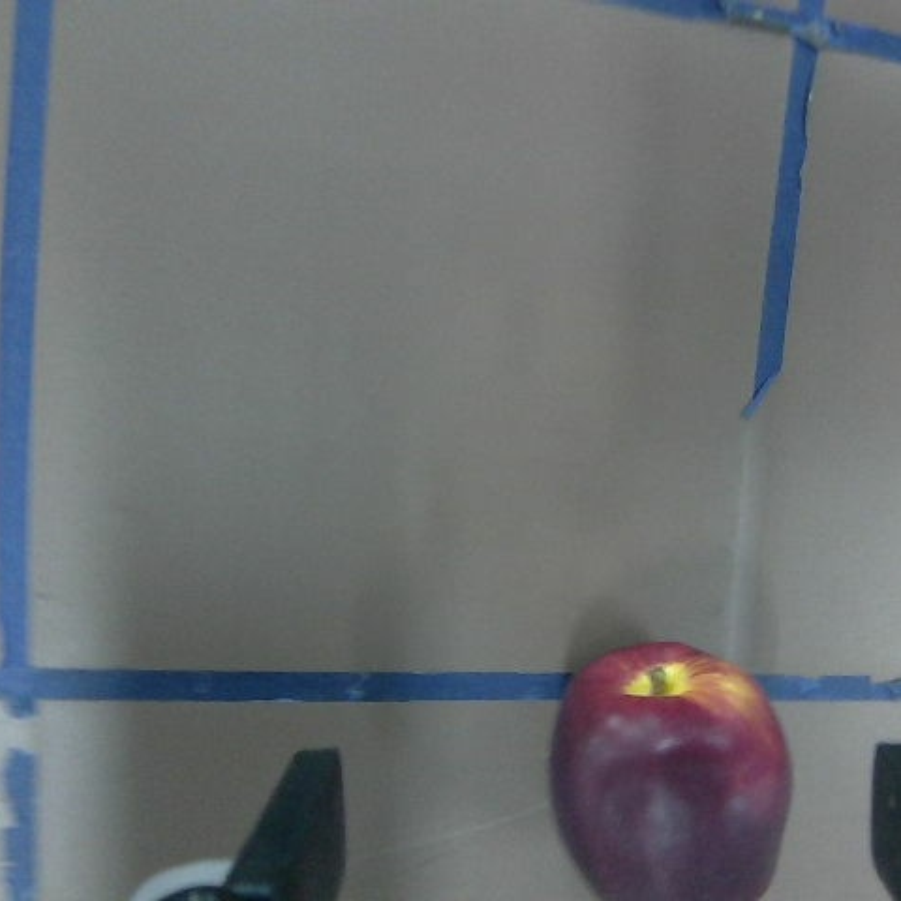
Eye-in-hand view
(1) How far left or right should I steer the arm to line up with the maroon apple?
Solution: Right 2.6 cm
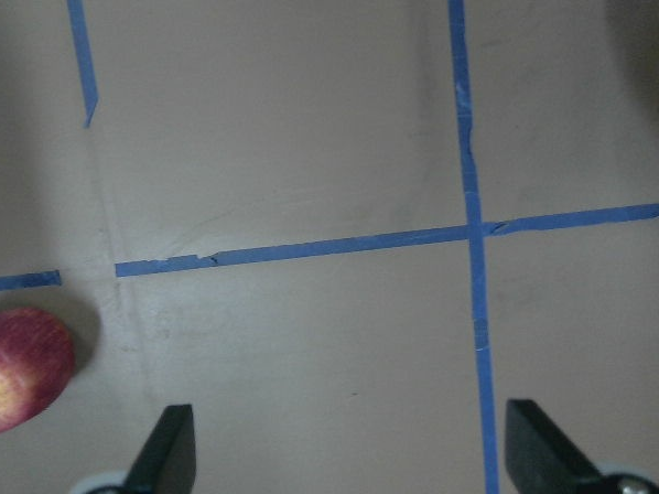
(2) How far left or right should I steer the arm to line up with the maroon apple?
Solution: Left 19.2 cm
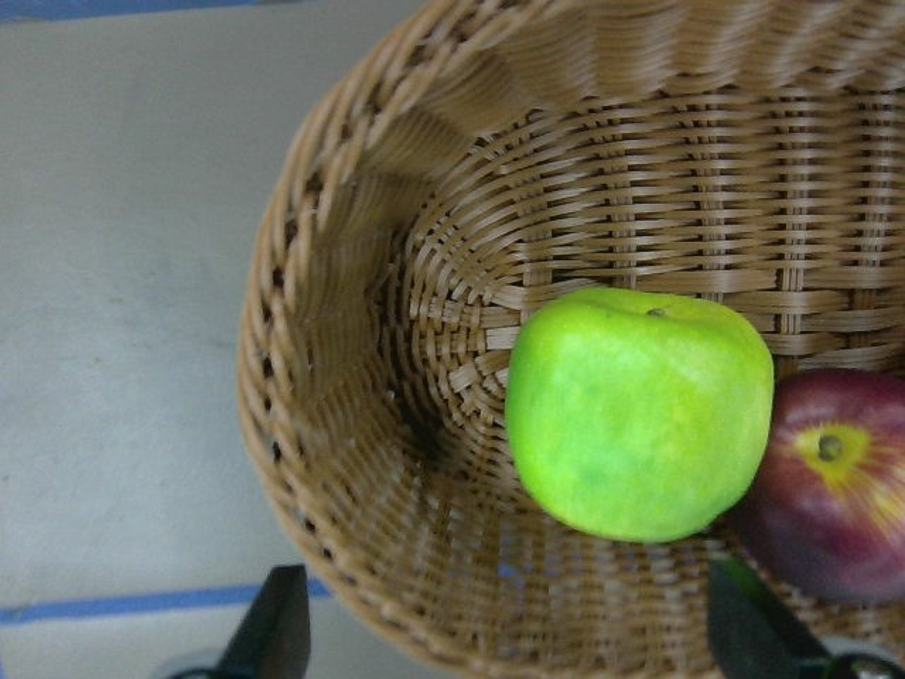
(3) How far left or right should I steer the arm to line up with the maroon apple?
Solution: Right 9.9 cm
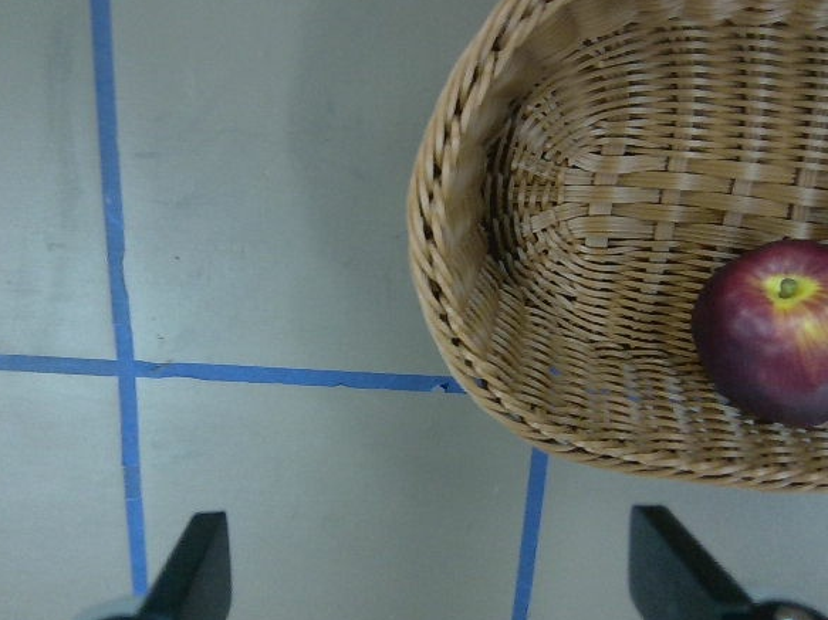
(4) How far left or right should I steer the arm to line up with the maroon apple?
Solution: Right 15.4 cm
